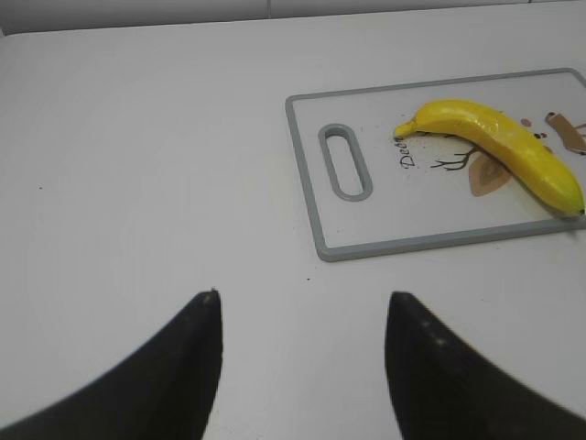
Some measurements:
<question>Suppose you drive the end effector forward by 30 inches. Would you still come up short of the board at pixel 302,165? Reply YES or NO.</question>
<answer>NO.</answer>
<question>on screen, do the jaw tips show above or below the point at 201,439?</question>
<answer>Above.</answer>
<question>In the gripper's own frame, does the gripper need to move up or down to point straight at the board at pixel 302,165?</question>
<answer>Down.</answer>
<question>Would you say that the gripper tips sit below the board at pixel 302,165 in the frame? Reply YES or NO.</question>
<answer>YES.</answer>
